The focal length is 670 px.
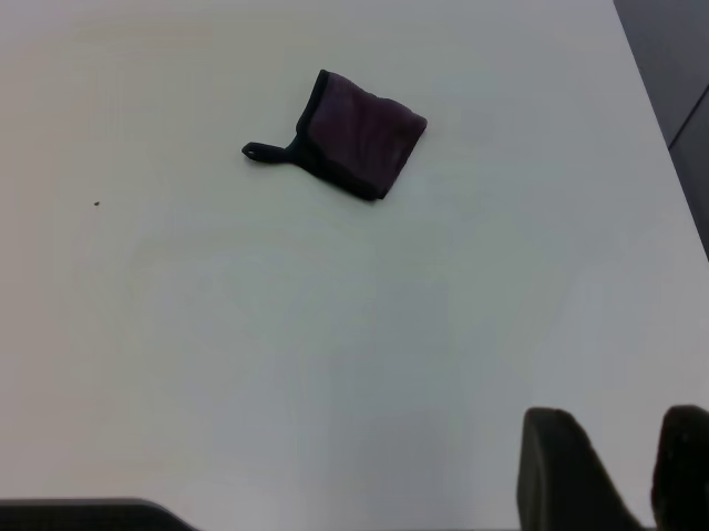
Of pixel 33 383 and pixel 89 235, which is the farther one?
pixel 89 235

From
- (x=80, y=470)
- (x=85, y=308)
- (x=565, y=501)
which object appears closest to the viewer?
(x=565, y=501)

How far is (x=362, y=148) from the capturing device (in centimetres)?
60.8

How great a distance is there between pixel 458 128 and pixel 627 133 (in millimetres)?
165

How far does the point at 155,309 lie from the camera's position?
524mm

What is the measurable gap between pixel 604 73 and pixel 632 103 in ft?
0.150

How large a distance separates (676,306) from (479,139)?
8.94 inches

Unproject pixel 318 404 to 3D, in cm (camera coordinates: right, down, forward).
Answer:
(-2.2, 9.7, 49.1)

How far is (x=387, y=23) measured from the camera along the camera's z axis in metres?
0.719

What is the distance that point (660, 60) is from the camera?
3.060 ft

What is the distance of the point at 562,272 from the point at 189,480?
0.336 m

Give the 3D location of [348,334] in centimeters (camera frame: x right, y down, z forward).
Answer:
(0.0, 4.9, 52.2)

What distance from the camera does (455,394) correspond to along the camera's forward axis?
502 millimetres

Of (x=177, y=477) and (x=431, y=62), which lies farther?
(x=431, y=62)

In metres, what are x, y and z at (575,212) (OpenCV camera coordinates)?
(0.201, -0.052, 0.600)

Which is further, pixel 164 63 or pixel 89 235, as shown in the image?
pixel 164 63

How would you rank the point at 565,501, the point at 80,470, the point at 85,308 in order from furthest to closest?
the point at 85,308
the point at 80,470
the point at 565,501

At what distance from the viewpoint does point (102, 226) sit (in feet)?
1.842

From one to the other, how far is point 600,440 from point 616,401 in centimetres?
3.6

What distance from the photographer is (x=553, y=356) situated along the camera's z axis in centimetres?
52.3

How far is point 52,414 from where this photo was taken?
0.475 metres

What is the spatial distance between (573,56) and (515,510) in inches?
18.73

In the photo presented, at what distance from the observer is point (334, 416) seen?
487 millimetres
